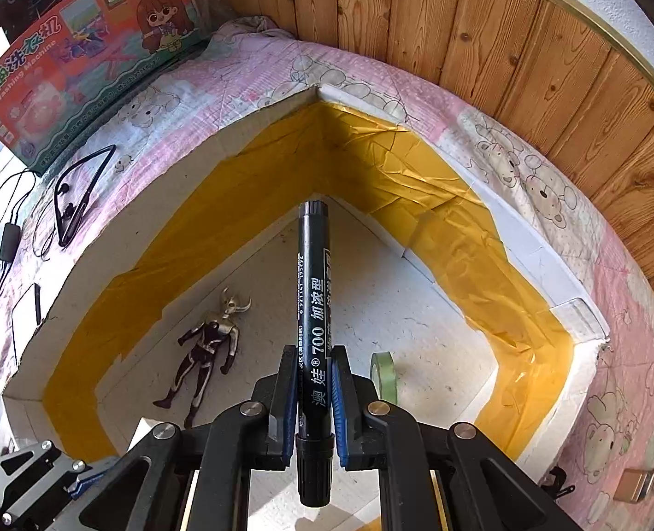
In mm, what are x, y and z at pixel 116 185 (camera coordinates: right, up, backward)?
(-264, 106, -277)

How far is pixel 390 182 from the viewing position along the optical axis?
172mm

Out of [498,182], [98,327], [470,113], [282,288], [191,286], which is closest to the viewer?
[98,327]

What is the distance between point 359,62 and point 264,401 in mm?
418

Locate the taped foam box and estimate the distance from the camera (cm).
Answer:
[539,249], 10.8 cm

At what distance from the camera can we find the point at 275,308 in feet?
0.71

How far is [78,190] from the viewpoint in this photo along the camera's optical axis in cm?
28.4

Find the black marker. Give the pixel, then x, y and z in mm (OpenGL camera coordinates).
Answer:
(313,318), at (-5, -21, -111)

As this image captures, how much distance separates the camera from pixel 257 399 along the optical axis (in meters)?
0.08

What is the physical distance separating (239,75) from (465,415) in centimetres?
49.8

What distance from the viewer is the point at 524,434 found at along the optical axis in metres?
0.10

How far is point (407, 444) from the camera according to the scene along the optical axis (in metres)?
0.06

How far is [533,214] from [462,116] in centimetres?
15.0

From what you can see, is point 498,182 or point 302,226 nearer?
point 302,226

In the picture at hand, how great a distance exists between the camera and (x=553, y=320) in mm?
120

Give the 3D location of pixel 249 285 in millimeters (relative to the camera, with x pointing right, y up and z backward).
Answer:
(-63, -16, -224)

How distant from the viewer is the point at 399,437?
6.3 cm

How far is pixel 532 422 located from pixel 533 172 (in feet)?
0.97

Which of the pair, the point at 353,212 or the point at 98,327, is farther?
the point at 353,212
